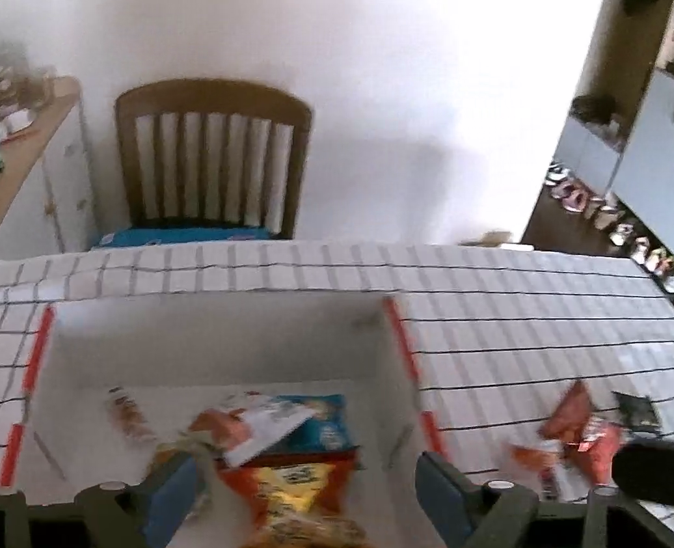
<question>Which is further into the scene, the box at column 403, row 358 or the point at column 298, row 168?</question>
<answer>point at column 298, row 168</answer>
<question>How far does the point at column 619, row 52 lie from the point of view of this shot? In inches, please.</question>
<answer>99.0</answer>
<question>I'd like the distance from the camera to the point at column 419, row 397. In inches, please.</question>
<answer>12.5</answer>
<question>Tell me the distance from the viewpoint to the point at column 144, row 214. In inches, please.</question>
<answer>45.0</answer>
